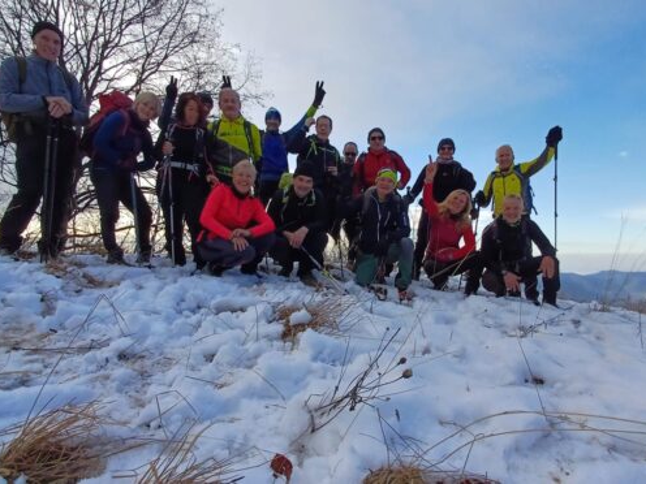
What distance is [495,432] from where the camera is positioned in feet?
5.69

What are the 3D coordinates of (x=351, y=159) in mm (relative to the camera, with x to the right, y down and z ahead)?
(502, -1441, 7452)

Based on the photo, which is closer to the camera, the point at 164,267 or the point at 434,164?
the point at 164,267

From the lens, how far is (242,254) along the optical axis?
474 cm

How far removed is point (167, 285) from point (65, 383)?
1.90 m

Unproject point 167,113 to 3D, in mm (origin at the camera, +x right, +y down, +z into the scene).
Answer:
(-1975, -1640, 5611)

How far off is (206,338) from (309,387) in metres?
0.91

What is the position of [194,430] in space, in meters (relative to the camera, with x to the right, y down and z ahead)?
(-0.53, 0.78, 1.80)

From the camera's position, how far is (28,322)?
3.03 meters

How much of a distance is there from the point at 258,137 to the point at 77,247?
118 inches

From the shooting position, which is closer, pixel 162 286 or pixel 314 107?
pixel 162 286

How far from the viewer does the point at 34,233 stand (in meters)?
5.93

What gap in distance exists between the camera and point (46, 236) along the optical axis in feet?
15.1

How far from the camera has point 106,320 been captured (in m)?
3.01

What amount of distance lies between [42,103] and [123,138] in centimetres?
79

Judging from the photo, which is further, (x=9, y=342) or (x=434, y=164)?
(x=434, y=164)

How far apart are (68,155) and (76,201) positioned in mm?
9570

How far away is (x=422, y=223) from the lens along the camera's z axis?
6.28 m

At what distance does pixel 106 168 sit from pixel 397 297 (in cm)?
348

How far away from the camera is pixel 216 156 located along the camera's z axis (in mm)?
5476

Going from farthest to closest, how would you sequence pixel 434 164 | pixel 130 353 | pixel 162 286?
pixel 434 164
pixel 162 286
pixel 130 353

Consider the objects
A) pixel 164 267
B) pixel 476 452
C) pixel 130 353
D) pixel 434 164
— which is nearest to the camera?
pixel 476 452

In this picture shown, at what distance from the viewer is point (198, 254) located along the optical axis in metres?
4.99
